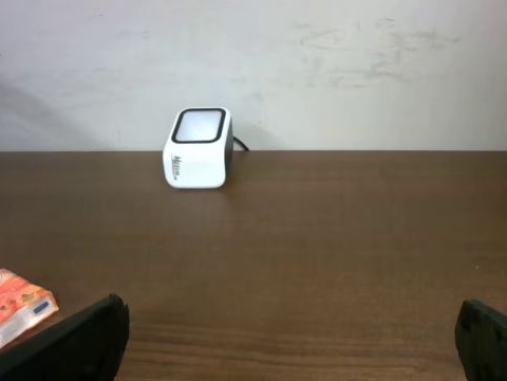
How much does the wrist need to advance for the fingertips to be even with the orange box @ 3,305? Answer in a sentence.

The forward distance from the fingertips along the gripper's pointing direction to the orange box @ 3,305 is 14.6 centimeters.

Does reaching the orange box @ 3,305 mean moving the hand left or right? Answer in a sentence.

In the photo, the orange box @ 3,305 is found to the left of the gripper.

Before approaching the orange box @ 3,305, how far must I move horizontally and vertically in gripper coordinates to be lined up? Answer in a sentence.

The in-plane displacement from the gripper axis to the orange box @ 3,305 amounts to 24.3 centimeters left and 13.7 centimeters down.

